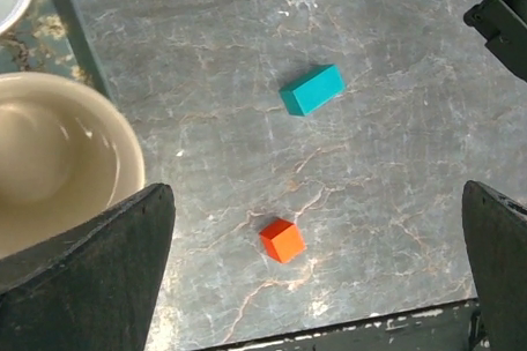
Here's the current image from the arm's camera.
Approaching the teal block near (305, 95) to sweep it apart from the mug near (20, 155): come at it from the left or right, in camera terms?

Left.

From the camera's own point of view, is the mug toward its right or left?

Left.

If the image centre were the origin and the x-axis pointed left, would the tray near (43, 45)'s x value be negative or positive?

Positive.

